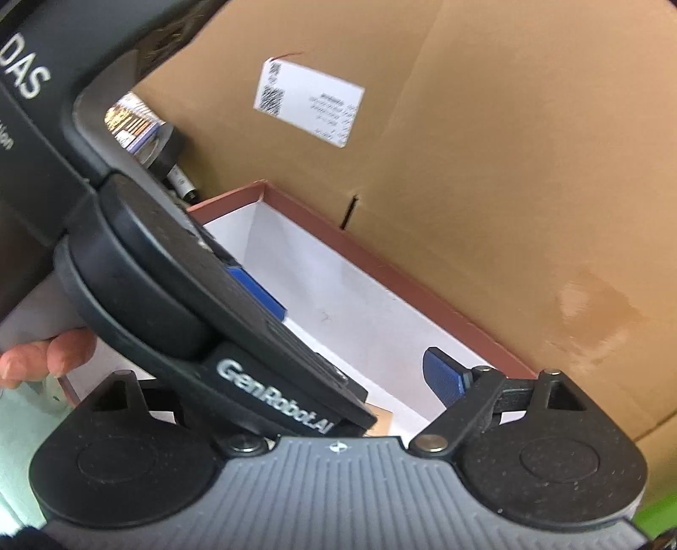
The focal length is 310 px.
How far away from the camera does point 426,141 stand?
0.166m

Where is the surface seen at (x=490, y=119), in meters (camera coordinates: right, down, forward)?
(0.081, -0.085, 0.141)

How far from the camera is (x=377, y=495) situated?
0.042 metres

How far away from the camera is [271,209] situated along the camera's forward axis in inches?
9.49

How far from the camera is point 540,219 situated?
0.504ft

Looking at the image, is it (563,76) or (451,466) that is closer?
(451,466)

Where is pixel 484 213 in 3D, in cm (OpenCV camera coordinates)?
(8.5, -3.8, 17.1)

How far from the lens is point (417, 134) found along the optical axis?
6.57 inches

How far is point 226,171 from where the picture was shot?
25.6cm

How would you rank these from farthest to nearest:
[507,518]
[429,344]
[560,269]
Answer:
1. [429,344]
2. [560,269]
3. [507,518]

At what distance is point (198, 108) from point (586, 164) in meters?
0.300

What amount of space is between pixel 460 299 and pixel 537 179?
0.318 feet

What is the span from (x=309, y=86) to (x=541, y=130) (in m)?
0.147

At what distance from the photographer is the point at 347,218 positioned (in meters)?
0.220

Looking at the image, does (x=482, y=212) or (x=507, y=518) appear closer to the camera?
(x=507, y=518)

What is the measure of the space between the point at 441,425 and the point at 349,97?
0.184m

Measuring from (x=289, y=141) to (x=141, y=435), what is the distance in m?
0.208

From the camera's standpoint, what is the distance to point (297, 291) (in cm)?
27.1

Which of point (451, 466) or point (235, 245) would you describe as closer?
point (451, 466)

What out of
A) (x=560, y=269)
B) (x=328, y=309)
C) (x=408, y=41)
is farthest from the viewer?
(x=328, y=309)

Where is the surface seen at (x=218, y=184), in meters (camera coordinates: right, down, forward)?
(-0.114, -0.087, 0.268)

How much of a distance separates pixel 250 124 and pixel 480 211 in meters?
0.180

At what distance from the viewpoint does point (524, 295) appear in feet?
0.594
